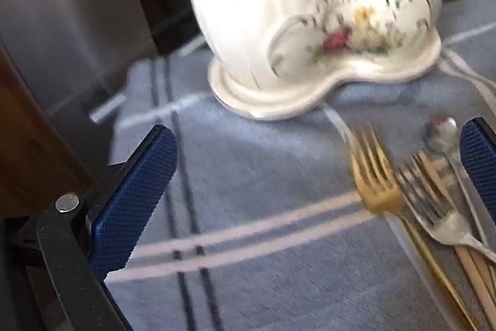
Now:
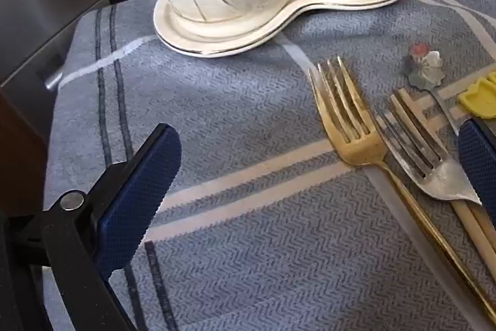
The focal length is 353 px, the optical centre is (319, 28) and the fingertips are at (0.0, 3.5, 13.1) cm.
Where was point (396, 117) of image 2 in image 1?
[413, 175]
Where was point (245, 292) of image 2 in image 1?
[283, 310]
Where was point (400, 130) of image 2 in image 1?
[417, 187]
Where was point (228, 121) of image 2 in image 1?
[275, 172]
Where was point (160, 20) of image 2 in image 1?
[216, 81]
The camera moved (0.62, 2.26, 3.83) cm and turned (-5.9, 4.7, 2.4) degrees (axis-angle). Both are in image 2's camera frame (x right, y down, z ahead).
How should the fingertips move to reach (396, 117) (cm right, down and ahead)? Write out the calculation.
In image 1: (413, 175)
Lens distortion: too large to triangulate
Depth ≈ 18.2 cm
Right of the camera ≈ 4.1 cm
Down from the camera ≈ 4.8 cm
From the fingertips = (right, down, depth) − fingertips = (4.1, 4.8, 18.2) − (0.0, 3.5, 13.1) = (4.1, 1.3, 5.1) cm
Between the fingers? no
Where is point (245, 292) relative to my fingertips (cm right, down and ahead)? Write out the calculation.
In image 1: (283, 310)
Lens distortion: too large to triangulate
Depth ≈ 11.4 cm
Right of the camera ≈ -3.1 cm
Down from the camera ≈ 11.0 cm
From the fingertips = (right, down, depth) − fingertips = (-3.1, 11.0, 11.4) − (0.0, 3.5, 13.1) = (-3.1, 7.5, -1.7) cm
Between the fingers? no
